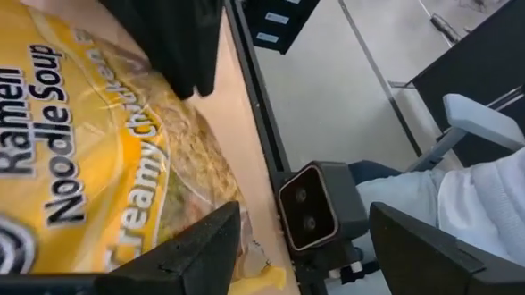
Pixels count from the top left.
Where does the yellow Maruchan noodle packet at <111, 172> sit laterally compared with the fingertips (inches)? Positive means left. 2.5
